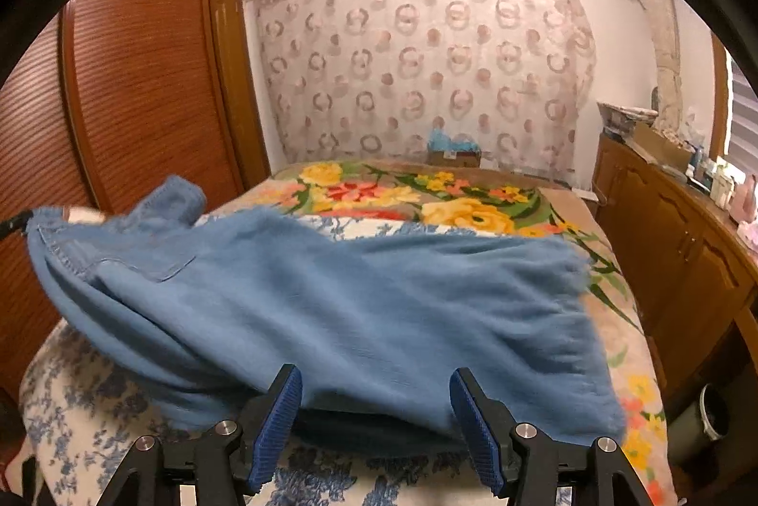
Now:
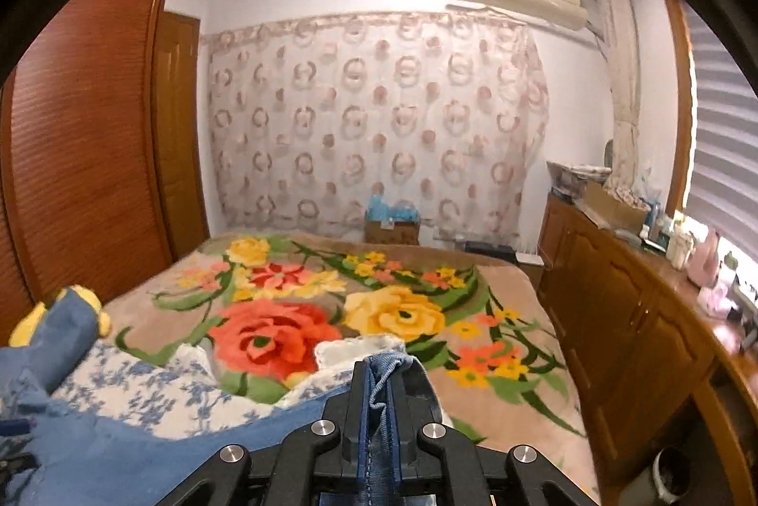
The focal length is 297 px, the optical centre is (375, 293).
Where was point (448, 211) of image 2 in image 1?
[506, 144]
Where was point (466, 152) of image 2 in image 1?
[520, 89]
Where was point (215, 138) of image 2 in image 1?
[272, 84]
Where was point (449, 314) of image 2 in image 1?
[517, 221]
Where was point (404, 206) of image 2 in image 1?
[464, 139]
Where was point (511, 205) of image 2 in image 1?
[565, 141]
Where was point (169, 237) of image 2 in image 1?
[240, 168]
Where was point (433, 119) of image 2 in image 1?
[486, 59]
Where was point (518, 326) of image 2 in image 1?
[579, 235]
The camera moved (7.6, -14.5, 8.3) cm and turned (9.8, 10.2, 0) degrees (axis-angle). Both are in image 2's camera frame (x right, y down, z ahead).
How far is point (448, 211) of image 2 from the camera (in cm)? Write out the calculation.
Match in image 1: (506, 144)
Lens distortion: too large to triangulate
Depth ≈ 180.5 cm
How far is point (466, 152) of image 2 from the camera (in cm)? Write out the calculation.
Match in image 1: (520, 89)
Lens distortion: too large to triangulate
Depth ≈ 160.0 cm
